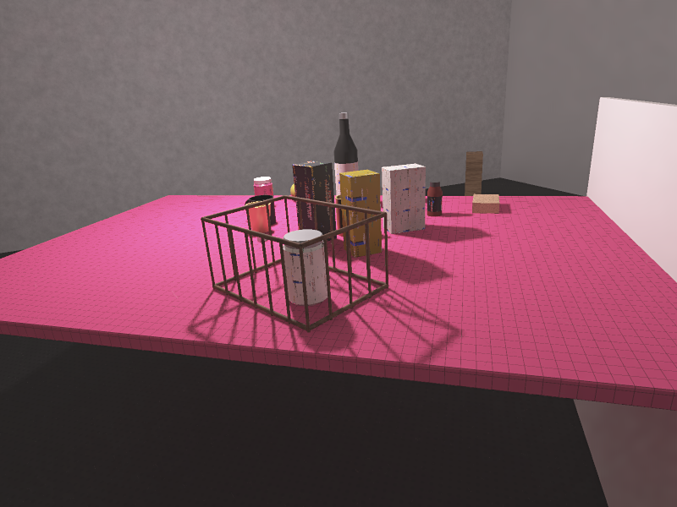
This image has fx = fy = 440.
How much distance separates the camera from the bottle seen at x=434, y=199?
Approx. 1297 millimetres
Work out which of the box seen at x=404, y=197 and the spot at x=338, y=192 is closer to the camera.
The box seen at x=404, y=197
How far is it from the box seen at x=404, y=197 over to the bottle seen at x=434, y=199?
Approx. 177 millimetres
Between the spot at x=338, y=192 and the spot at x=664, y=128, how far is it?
Approx. 862 millimetres
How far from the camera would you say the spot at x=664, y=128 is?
Approx. 890 millimetres
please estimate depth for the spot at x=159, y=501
Approx. 1224 millimetres
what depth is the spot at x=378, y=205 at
Approx. 1015 millimetres
